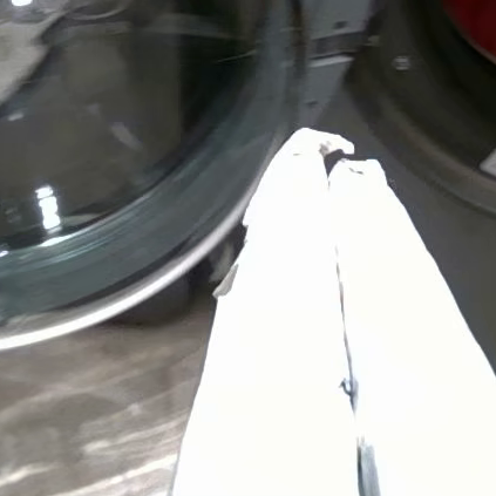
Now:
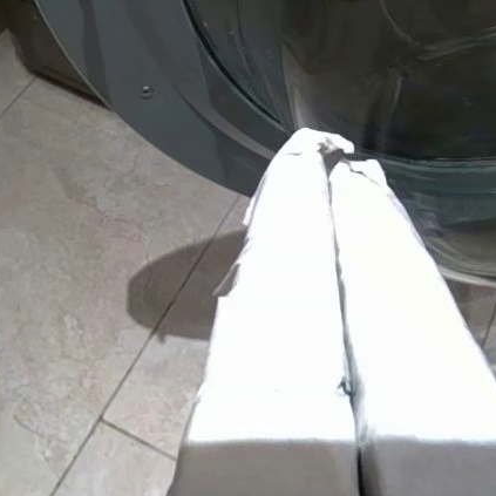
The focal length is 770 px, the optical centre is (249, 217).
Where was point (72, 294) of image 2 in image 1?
out of view
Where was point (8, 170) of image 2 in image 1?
out of view
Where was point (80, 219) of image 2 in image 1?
out of view
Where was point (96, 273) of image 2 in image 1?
out of view
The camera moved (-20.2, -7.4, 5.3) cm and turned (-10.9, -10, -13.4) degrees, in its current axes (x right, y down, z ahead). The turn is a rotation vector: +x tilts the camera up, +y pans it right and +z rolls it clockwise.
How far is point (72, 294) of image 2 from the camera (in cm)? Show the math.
In image 1: out of view, so can't triangulate
Depth ~ 83.2 cm
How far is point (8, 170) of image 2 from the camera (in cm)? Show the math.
In image 1: out of view, so can't triangulate
Depth ~ 91.9 cm
